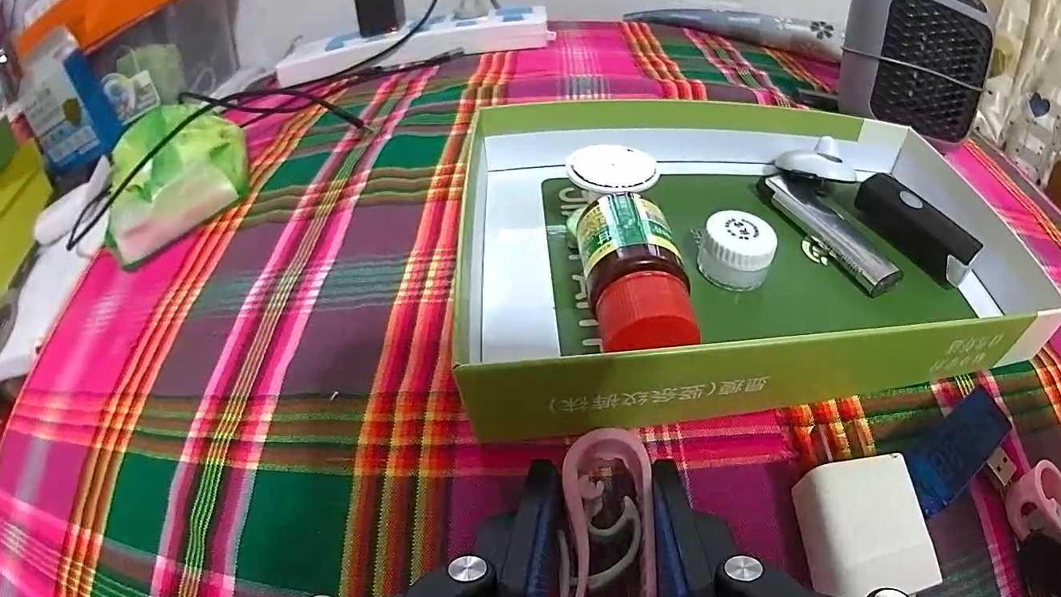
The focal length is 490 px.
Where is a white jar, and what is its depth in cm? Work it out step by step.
Location: (735, 250)
Opposite edges: (699, 239), (772, 261)
Span in the image = √((772 − 699)² + (261 − 239)²) = 76 px
Actual span ≈ 2.7 cm
Depth = focal length × actual span / span in the image = 490 × 2.7 / 76 = 17.4 cm
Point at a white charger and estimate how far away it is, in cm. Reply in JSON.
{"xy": [862, 532], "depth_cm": 10.1}
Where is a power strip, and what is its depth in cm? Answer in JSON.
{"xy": [416, 39], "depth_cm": 33.3}
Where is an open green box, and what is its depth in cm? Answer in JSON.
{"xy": [679, 392], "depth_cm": 12.5}
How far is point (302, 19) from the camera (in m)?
0.43
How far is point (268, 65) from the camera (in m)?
0.46
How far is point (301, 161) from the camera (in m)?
0.24
